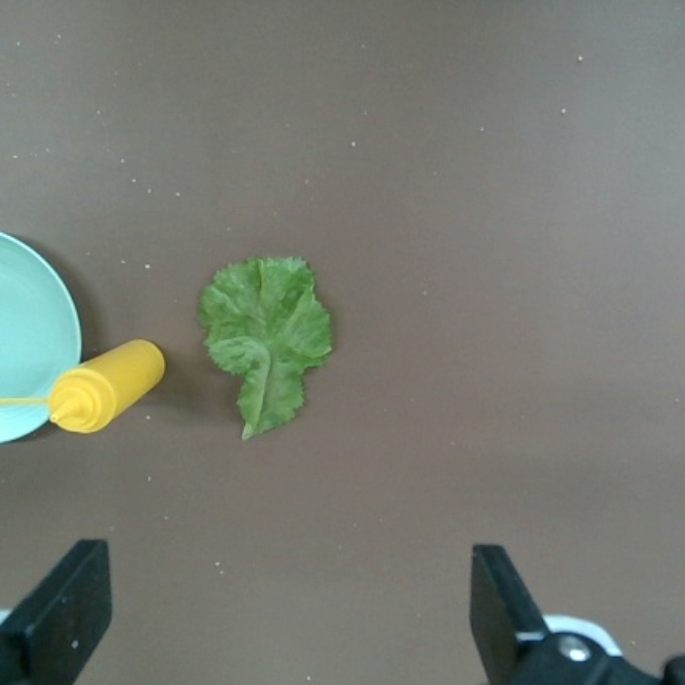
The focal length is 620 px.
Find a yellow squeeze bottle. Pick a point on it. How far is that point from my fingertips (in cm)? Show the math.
Where the fingertips would meet: pixel (296, 558), depth ≈ 16.4 cm
Yellow squeeze bottle: pixel (90, 394), depth ≈ 42.7 cm
Forward = object depth − fingertip depth = 42.7 − 16.4 = 26.3 cm
Right of the fingertips ≈ -16.1 cm
Down from the fingertips ≈ -1.8 cm
Total distance = √(forward² + right² + down²) = √(26.3² + (-16.1)² + (-1.8)²) = 30.9 cm
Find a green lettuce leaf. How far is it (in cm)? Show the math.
Position in the image: (263, 319)
Opposite edges: (240, 263), (298, 406)
Span in the image = √((298 − 240)² + (406 − 263)²) = 154 px
Actual span ≈ 14.1 cm
Distance from the camera = focal length × actual span ÷ span in the image = 620 × 14.1 ÷ 154 = 56.8 cm
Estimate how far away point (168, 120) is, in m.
0.54
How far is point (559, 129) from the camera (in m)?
0.54
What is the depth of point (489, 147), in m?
0.54
